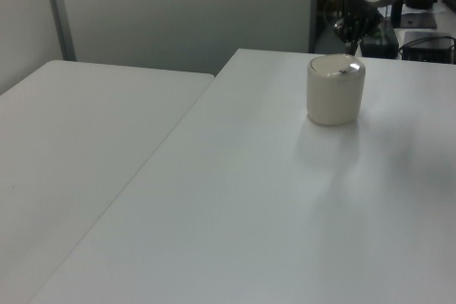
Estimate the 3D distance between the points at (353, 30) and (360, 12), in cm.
6.0
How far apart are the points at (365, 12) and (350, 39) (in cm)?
9.4
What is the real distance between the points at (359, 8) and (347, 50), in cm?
14.2
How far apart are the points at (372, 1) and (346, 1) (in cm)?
19.4
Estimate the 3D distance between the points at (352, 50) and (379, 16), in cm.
9.5
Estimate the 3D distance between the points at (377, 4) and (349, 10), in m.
0.18
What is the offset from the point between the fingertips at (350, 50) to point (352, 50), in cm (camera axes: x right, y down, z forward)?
0.0, 0.2, -1.8
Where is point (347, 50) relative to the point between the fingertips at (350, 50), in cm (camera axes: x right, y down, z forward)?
-1.1, 0.4, -1.5
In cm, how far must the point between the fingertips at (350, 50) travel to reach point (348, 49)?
2.1
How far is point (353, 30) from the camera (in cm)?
133.1
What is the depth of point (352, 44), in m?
1.38
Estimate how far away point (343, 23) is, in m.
1.32
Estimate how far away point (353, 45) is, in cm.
137.9
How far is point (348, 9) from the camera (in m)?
1.28
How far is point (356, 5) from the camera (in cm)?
126.2
